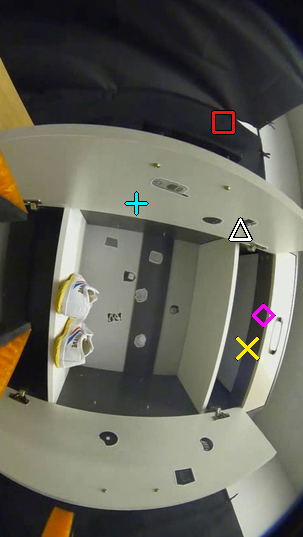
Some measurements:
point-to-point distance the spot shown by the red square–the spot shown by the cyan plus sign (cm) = 93.2
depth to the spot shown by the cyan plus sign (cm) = 34.9
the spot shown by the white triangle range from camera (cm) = 38.8
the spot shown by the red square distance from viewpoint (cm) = 84.4
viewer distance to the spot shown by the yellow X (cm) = 58.8
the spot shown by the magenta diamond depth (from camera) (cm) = 55.0
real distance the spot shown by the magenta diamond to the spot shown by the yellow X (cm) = 12.2
